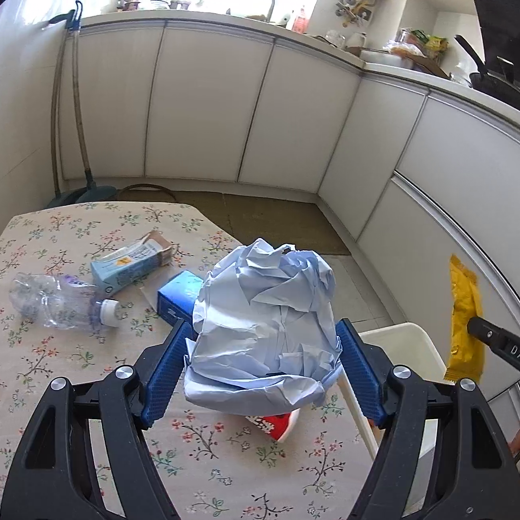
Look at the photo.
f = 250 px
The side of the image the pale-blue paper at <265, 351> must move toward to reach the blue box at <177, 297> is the left.
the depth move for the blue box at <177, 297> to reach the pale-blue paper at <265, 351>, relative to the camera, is closer
